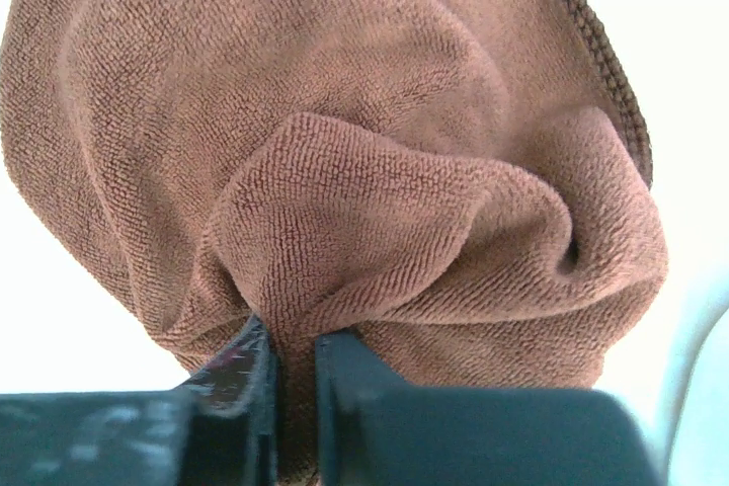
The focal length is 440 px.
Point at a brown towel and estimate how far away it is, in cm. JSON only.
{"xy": [341, 183], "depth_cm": 11.1}
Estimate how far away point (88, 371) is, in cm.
15.2
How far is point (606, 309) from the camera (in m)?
0.11
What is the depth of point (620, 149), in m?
0.11
